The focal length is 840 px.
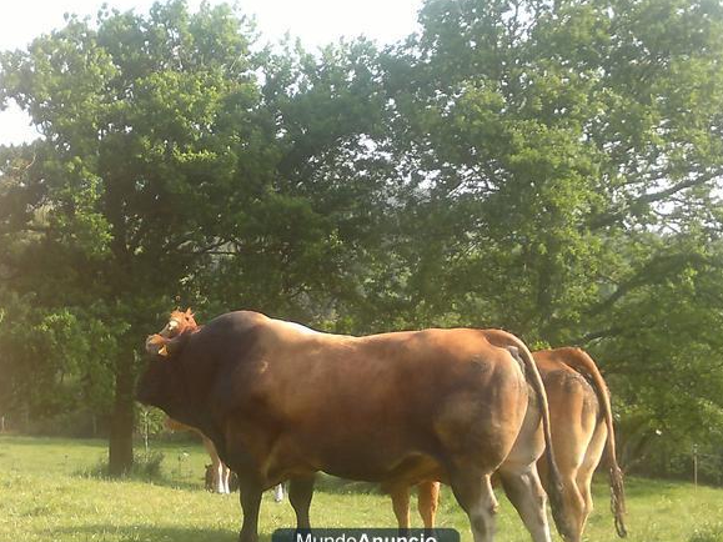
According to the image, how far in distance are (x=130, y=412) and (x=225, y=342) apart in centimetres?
1558

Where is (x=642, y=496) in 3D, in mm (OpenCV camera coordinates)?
(8839, 7091, 26298)

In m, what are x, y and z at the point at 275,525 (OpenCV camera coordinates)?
(-1.17, 3.46, 11.40)

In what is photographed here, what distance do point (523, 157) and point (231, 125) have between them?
8.03m

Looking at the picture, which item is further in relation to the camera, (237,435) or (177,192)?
(177,192)

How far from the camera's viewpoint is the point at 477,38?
2215 cm

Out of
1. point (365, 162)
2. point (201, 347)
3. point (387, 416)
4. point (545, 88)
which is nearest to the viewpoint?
point (387, 416)

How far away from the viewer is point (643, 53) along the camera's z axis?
72.0ft

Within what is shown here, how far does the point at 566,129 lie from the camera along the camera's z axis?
65.5ft

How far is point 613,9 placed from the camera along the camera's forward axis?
73.4 ft

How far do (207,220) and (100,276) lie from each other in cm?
343

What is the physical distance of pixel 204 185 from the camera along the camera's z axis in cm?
2186

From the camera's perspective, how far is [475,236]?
21.7 m

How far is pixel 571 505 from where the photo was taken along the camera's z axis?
9.30m

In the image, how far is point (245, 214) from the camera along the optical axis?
21.2 m

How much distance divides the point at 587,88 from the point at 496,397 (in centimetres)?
1505

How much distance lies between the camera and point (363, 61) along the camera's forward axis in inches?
961

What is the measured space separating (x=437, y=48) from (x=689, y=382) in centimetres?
1108

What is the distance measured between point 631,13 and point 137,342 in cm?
1536

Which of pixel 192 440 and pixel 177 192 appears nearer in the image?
pixel 177 192

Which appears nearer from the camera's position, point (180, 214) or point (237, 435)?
point (237, 435)

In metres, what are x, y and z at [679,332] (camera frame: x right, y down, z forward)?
(7.85, 1.52, 20.62)

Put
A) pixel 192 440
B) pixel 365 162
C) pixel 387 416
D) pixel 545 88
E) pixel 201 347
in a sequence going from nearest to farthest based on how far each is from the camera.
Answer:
pixel 387 416 → pixel 201 347 → pixel 545 88 → pixel 365 162 → pixel 192 440
